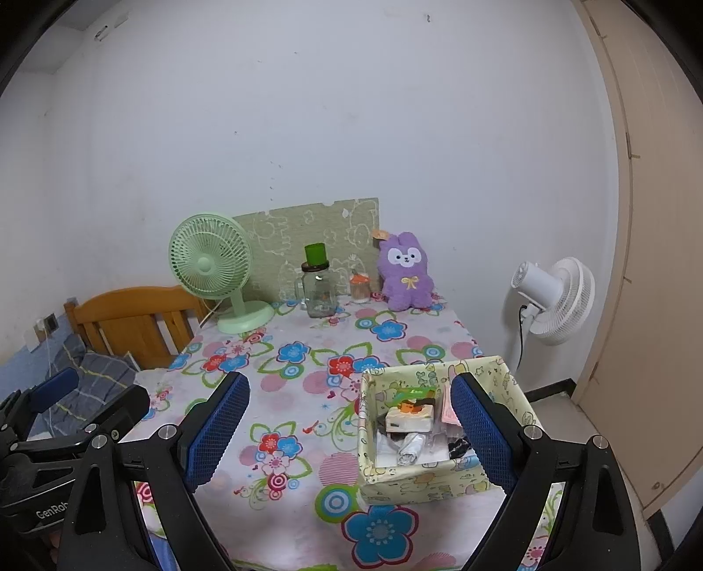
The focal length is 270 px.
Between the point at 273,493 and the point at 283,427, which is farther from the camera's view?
the point at 283,427

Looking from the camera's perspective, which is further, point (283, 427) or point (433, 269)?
point (433, 269)

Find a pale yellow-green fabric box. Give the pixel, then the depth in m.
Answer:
(439, 430), 0.259 m

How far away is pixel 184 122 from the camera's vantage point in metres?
0.585

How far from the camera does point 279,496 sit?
10.57 inches

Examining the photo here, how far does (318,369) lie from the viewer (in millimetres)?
510

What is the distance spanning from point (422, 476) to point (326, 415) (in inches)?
8.78

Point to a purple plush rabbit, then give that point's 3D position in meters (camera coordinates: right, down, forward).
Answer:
(404,272), at (0.141, -0.072, 0.681)

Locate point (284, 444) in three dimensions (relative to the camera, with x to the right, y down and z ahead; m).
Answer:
(-0.095, 0.210, 0.349)

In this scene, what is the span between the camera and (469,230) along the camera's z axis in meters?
0.755

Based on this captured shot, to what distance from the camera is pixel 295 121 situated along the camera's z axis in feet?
2.036

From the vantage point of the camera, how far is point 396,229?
0.756 m

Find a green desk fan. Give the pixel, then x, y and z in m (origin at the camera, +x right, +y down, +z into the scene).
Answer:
[210,268], at (-0.313, -0.073, 0.551)

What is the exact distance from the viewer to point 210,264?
0.547m

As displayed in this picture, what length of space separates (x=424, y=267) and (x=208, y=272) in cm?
54.3

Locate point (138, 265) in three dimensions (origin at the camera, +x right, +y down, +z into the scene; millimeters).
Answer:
(-774, -129, 764)

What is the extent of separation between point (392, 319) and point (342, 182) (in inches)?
15.58

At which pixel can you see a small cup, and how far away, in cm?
(360,287), 73.4 cm

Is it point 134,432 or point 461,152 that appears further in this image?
point 461,152

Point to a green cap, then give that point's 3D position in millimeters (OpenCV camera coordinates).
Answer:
(316, 254), at (-80, -112, 650)

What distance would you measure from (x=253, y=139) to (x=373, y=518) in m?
0.865

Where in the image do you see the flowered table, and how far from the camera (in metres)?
[303, 377], 0.492 metres

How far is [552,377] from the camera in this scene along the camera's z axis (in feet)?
3.485
